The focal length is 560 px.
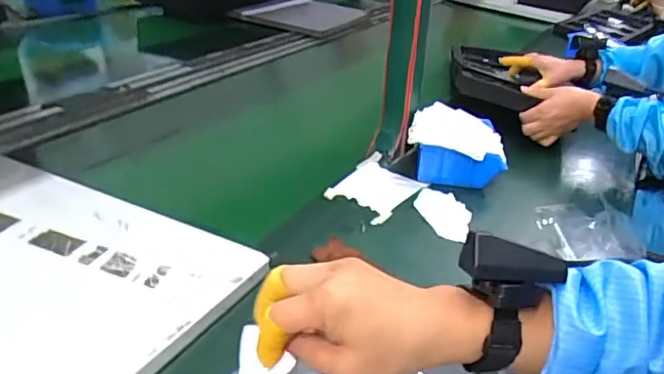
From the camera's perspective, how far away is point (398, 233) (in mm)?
705

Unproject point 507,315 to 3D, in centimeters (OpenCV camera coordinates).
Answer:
(11.7, 8.6, 35.4)

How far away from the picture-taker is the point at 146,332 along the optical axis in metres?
0.522

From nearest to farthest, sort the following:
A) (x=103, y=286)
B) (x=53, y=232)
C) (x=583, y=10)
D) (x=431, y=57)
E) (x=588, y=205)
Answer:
(x=103, y=286) → (x=53, y=232) → (x=588, y=205) → (x=431, y=57) → (x=583, y=10)

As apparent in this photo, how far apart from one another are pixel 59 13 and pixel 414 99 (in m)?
0.986

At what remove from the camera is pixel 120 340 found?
20.25 inches

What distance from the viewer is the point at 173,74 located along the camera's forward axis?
1.141 metres

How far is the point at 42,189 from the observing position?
2.333 feet

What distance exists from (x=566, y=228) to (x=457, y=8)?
152.8cm

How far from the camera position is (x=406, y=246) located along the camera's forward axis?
0.683 m

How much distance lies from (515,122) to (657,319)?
2.098 feet

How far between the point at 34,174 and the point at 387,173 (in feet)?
1.440

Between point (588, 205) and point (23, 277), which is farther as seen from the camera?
point (588, 205)

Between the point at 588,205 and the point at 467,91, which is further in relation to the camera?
the point at 467,91

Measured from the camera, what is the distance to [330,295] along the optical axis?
0.341 metres

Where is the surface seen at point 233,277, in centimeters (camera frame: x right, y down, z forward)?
(-9.3, 9.1, 58.2)

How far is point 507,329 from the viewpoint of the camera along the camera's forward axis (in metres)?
0.352

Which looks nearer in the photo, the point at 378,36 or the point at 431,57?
the point at 378,36

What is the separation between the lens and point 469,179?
0.789 metres

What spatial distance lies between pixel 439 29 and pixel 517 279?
5.417 feet

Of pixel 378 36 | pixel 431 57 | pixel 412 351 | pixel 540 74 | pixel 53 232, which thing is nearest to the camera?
pixel 412 351

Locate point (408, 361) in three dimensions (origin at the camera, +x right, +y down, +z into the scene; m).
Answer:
(0.050, 0.112, 0.350)

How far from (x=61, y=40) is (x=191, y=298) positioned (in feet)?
3.813
